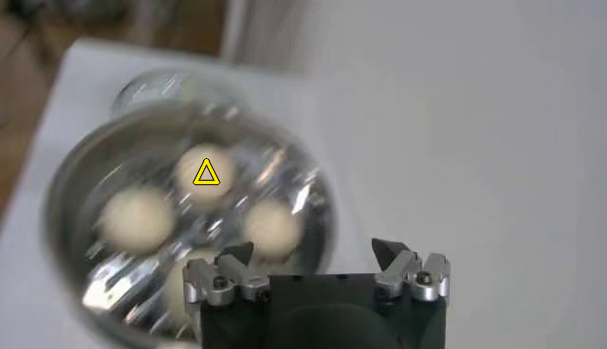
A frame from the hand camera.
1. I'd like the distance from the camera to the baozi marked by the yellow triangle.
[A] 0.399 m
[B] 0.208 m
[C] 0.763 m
A
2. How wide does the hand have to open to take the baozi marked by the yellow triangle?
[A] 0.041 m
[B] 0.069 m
B
